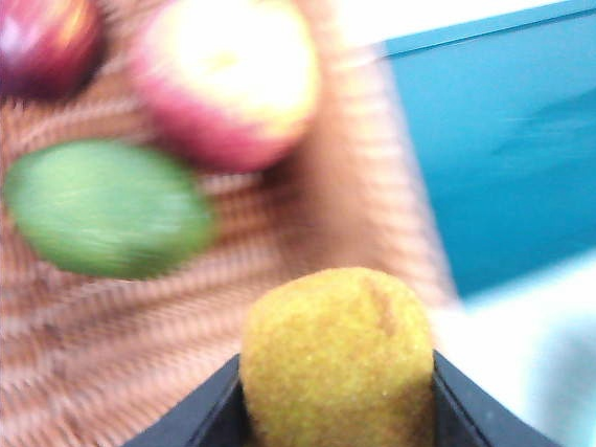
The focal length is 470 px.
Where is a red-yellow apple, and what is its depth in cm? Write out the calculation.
Pixel: (228, 73)
Opposite edges: (135, 86), (319, 86)
Apparent size = 319 - 135 = 184 px
Physical size ≈ 7.3 cm
Depth = focal length * physical size / apparent size = 470 * 7.3 / 184 = 18.6 cm
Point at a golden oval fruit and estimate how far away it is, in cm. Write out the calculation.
Pixel: (337, 378)
Opposite edges: (243, 384), (431, 384)
Apparent size = 431 - 243 = 188 px
Physical size ≈ 4.1 cm
Depth = focal length * physical size / apparent size = 470 * 4.1 / 188 = 10.2 cm
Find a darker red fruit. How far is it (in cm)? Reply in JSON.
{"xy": [44, 43], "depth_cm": 18.8}
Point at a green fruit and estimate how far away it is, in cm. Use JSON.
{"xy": [107, 209], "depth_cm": 18.5}
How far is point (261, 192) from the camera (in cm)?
23.9
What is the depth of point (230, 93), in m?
0.181
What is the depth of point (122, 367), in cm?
22.2
